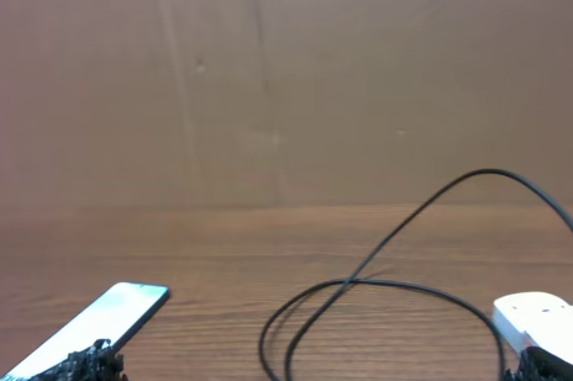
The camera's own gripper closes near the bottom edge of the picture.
Question: What's the distance from my viewpoint to the phone at pixel <122, 308>? Use a full sentence.
Answer: The estimated depth of the phone at pixel <122, 308> from the camera is 0.420 meters.

Question: State whether the phone at pixel <122, 308> appears left or right of the gripper. Use a full sentence.
Answer: Compared with the jaws, the phone at pixel <122, 308> is off to the left.

